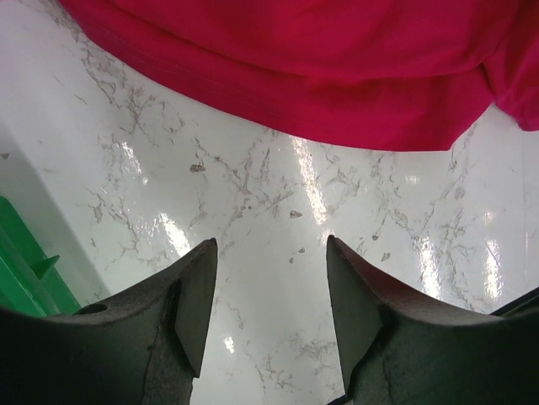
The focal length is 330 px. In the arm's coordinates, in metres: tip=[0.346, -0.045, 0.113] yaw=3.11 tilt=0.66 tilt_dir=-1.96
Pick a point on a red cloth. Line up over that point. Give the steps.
Red cloth: pixel (393, 75)
Where the gripper would land: (235, 193)
Offset right in the image ~ 0.114 m
Offset up in the image ~ 0.083 m
Image right, in the arm's axes = (cos(yaw), sin(yaw)) = (cos(3.11), sin(3.11)) = (-1.000, 0.032)
Image up, in the arm's axes = (-sin(yaw), cos(yaw)) = (-0.032, -1.000)
Move = offset right * image right + offset up * image up = 0.114 * (-1.000, 0.032) + 0.083 * (-0.032, -1.000) = (-0.117, -0.079) m
Target = tip + move = (0.346, -0.045) + (-0.117, -0.079) = (0.229, -0.124) m
Distance to move = sqrt((-0.117)**2 + (-0.079)**2) = 0.141 m
Lined up to begin with (within 0.02 m)? 0.141 >= 0.02, so no
